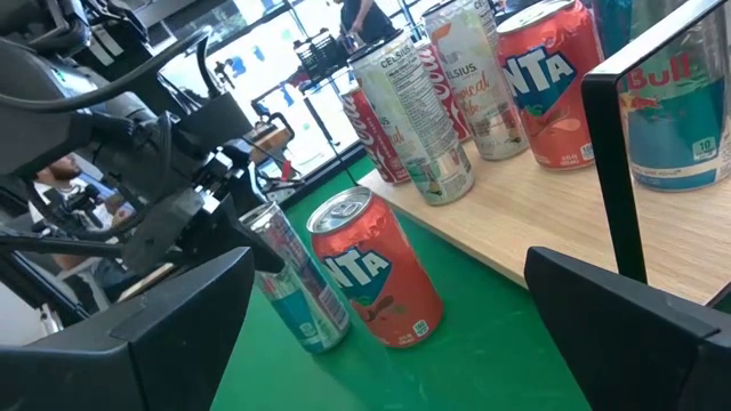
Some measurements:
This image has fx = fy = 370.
Seen from the camera, of pixel column 677, row 95 and pixel column 225, row 31 the further one is pixel column 225, row 31.
Pixel column 146, row 287 is at a depth of 66.2 centimetres.
Relative to the camera, pixel column 158, row 125 sits at a depth of 26.7 centimetres.
Between pixel column 146, row 287 and pixel column 648, row 39, the distance is 75.3 centimetres.
Along the camera's viewing axis, pixel column 591, row 172 is 28.4 centimetres out.
Pixel column 728, row 239 is at a depth of 18.9 centimetres.
Seen from the camera, pixel column 648, row 39 lies at a depth of 10.3 centimetres.
distance from pixel column 677, row 95 to pixel column 728, row 239 is roughly 7.9 centimetres
